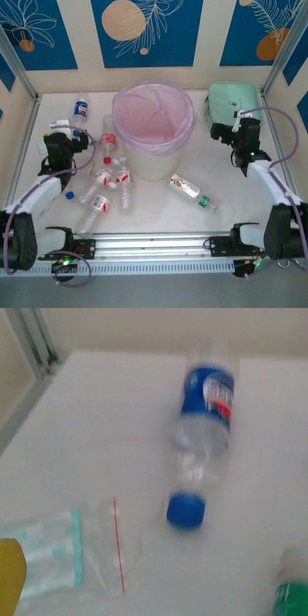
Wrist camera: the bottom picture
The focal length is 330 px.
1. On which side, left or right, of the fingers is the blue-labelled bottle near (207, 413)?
right
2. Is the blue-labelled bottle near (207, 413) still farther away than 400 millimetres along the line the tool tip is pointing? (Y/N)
N.
